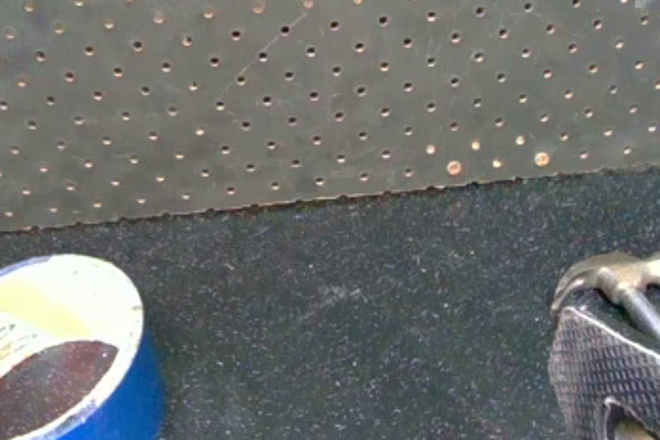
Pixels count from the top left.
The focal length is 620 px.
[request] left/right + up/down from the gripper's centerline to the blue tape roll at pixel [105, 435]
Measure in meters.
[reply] 0.05 m to the left; 0.11 m down
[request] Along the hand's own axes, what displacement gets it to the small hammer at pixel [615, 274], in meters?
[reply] 0.15 m to the right; 0.11 m down; 0.14 m forward
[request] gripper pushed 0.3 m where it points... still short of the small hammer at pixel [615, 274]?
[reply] No
